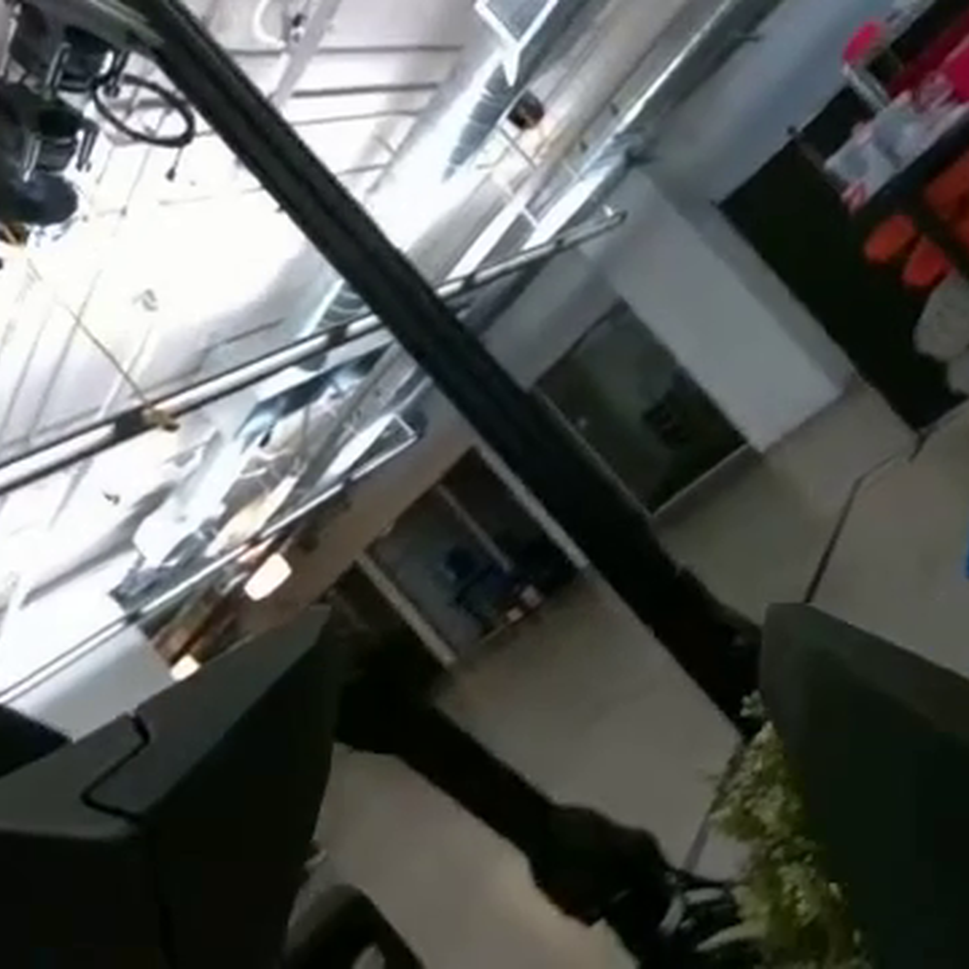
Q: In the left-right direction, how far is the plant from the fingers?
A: Right by 154 millimetres.
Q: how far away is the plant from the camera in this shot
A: 426 millimetres.
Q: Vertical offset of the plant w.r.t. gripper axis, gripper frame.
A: Down by 291 millimetres.
